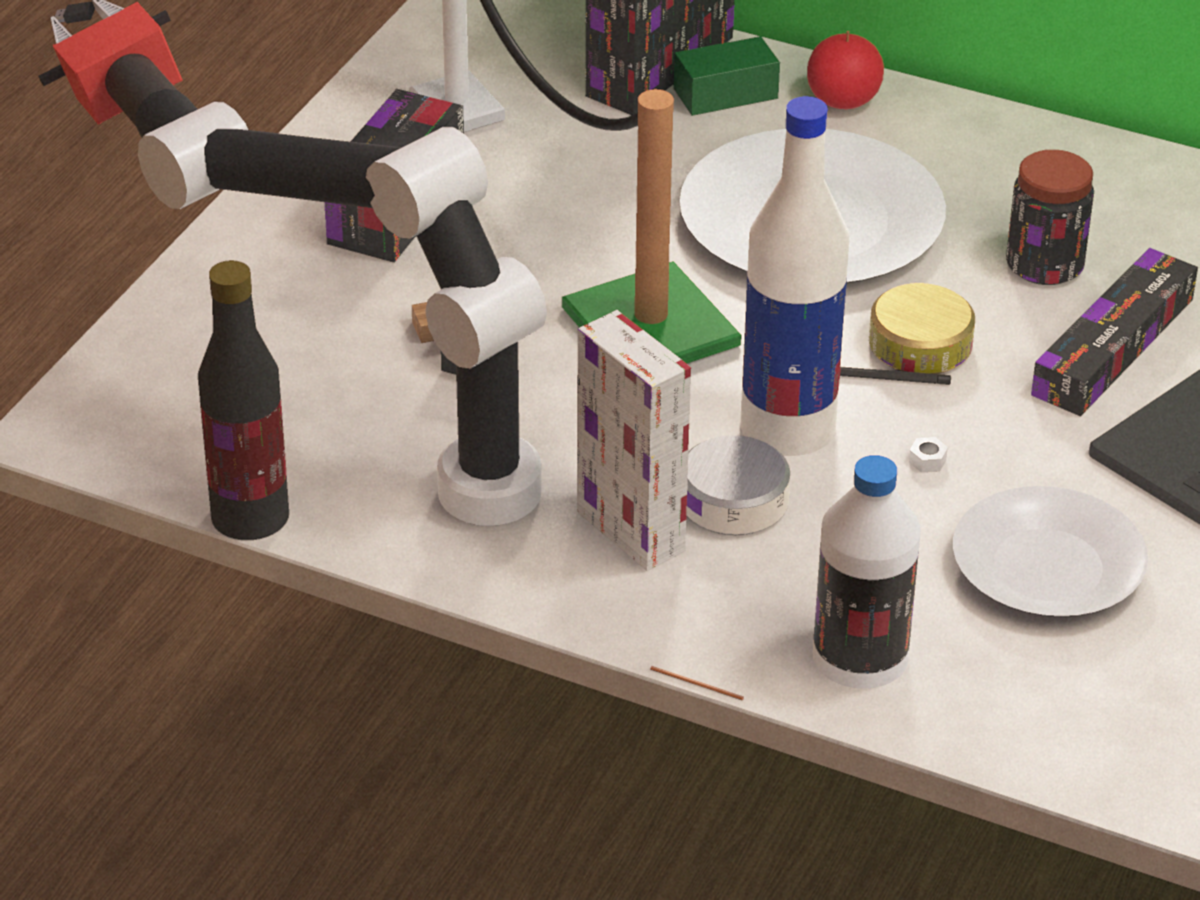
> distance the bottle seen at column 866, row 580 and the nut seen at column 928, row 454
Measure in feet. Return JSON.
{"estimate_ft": 1}
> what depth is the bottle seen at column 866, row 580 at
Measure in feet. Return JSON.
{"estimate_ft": 7}
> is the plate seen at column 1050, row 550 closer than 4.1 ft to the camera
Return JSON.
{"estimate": false}
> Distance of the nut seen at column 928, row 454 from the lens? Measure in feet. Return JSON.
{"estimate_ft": 8}
